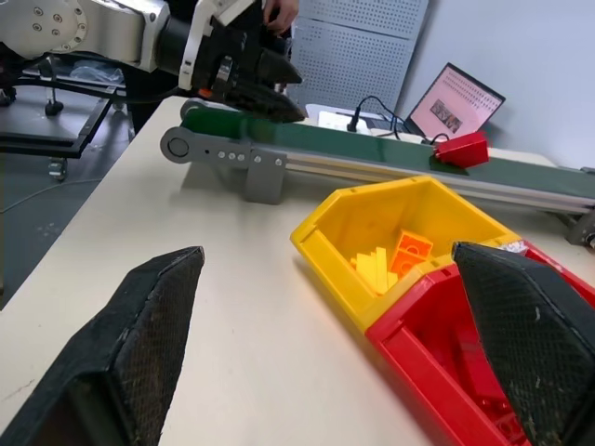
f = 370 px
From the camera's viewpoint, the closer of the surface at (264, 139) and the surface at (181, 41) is the surface at (181, 41).
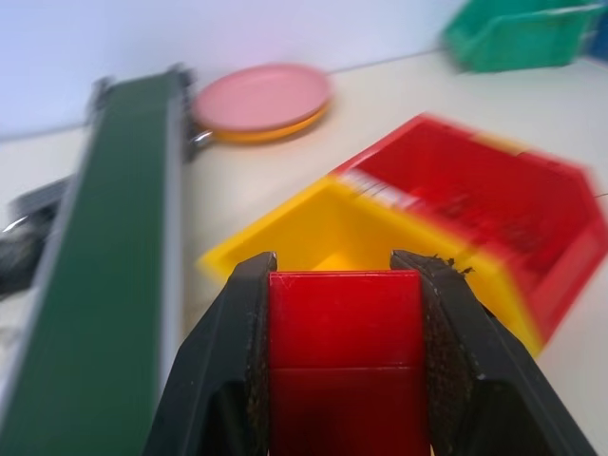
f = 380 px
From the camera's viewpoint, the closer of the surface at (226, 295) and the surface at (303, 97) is the surface at (226, 295).
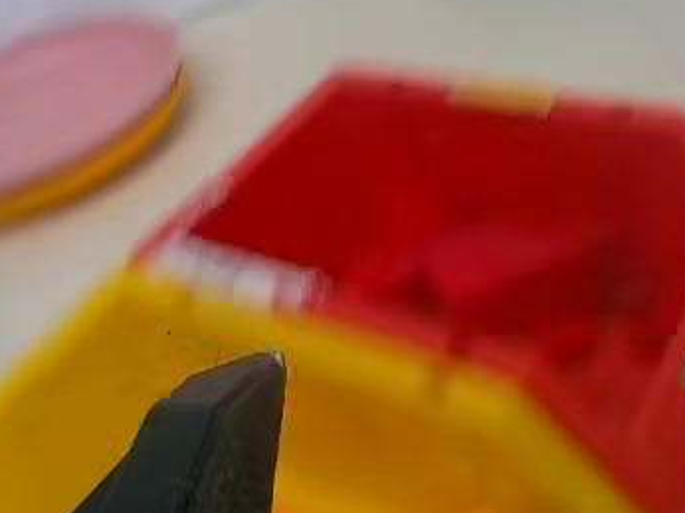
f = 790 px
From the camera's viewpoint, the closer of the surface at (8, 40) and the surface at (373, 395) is the surface at (373, 395).
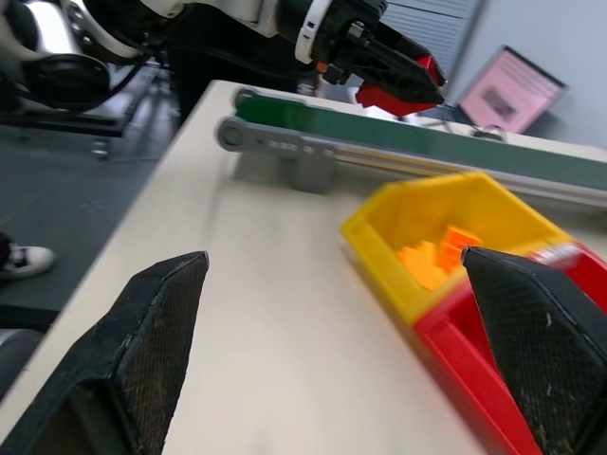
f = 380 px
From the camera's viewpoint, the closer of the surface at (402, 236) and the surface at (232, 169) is the surface at (402, 236).
